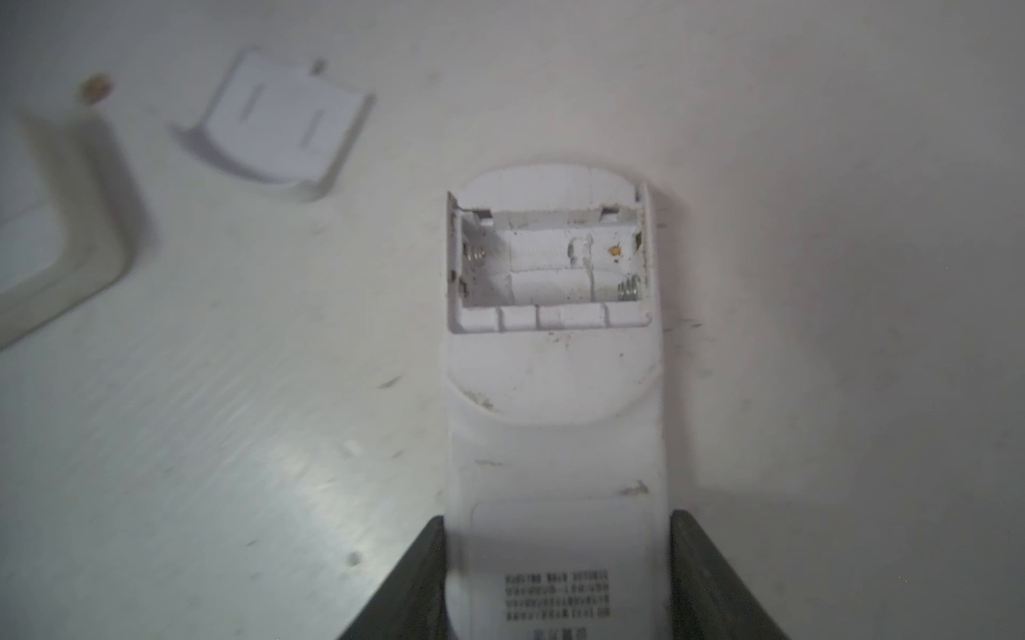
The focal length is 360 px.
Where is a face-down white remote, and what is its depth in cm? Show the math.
Location: (554, 388)
Edges: (446, 401), (663, 401)
Size in the image = 663 - 446 = 217 px
True size: about 5.5 cm
Depth = focal length * true size / size in the image = 360 * 5.5 / 217 = 9.1 cm
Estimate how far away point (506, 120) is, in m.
0.12
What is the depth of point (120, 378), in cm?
10.7
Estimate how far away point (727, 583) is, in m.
0.07
